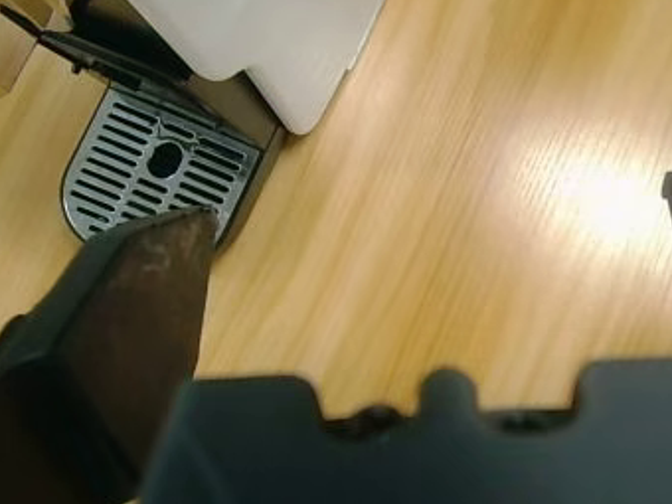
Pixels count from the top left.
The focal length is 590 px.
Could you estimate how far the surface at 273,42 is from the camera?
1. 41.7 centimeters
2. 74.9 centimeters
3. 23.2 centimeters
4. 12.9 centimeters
3

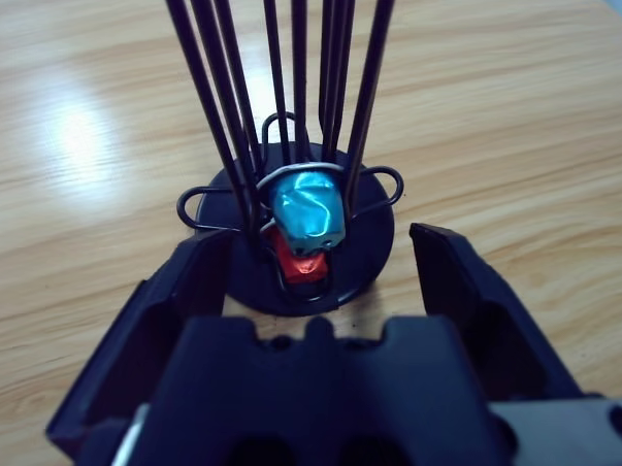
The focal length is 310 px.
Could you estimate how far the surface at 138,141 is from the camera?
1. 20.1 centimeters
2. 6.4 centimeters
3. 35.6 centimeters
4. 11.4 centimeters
1

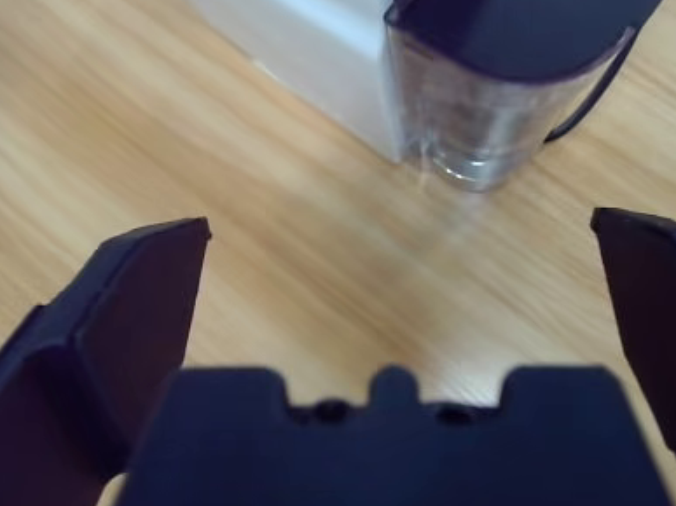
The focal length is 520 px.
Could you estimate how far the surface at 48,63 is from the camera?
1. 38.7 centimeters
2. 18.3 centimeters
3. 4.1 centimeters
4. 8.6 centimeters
1

